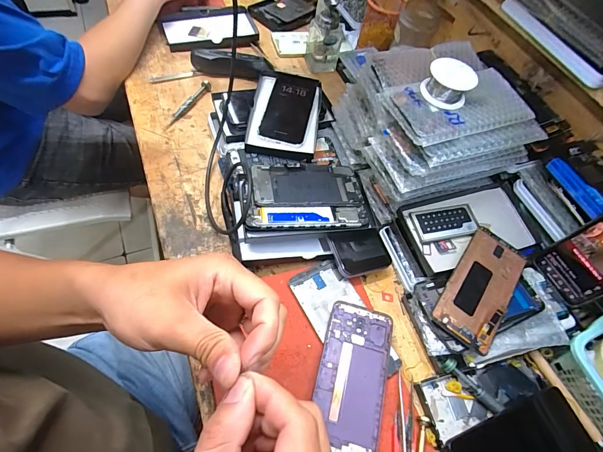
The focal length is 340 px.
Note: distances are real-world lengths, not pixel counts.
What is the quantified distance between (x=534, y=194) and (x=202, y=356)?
455 mm

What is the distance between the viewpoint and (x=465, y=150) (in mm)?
381

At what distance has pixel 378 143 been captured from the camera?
433 millimetres

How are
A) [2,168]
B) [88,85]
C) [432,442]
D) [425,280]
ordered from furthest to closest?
[2,168]
[88,85]
[425,280]
[432,442]

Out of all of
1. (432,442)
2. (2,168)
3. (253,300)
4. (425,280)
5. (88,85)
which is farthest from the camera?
(2,168)

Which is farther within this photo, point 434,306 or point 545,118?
point 545,118

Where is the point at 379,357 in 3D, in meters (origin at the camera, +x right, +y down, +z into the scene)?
(0.088, 0.149, 0.382)

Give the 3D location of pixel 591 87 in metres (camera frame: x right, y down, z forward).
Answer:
(0.328, -0.156, 0.381)

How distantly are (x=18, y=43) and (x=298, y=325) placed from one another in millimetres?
495

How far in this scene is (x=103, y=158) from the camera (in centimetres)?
71.4

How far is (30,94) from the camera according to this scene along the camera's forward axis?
1.611 ft

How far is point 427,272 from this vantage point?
0.42m

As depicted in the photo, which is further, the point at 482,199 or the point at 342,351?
the point at 482,199

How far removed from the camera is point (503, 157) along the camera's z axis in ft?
1.39

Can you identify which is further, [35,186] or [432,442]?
[35,186]

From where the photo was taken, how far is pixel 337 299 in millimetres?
417

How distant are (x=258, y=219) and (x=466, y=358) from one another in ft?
0.94

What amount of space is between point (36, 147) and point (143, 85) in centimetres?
28.0

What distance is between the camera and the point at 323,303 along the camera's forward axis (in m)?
0.41

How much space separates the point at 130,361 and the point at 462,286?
1.557 ft

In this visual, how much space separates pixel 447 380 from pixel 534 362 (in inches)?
4.53

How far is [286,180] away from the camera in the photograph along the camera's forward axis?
0.45m

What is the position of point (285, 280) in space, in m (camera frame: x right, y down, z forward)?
(-0.020, 0.068, 0.421)
